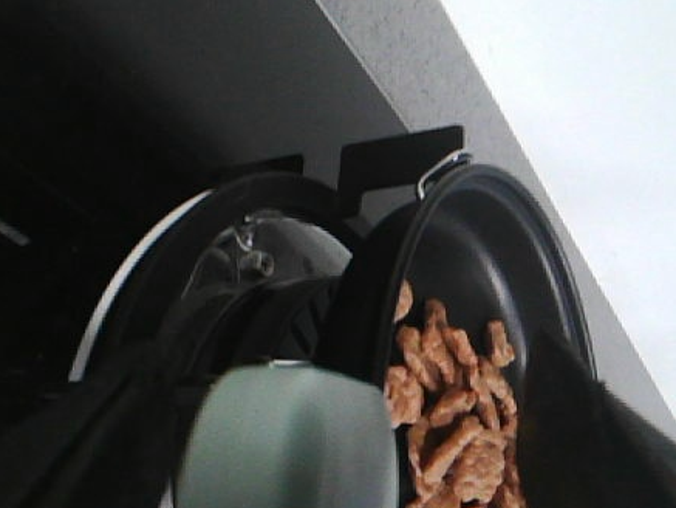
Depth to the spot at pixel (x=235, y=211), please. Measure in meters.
0.239 m.
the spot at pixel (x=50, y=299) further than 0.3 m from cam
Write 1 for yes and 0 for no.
0
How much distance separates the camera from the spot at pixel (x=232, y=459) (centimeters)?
It's about 8.1 cm away.
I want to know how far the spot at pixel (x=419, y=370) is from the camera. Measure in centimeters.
The depth is 21.2 cm.
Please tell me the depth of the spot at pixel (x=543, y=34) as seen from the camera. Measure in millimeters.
It's roughly 429 mm from the lens.
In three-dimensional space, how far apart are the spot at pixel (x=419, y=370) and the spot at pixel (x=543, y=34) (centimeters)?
Best guess: 28.5 cm.
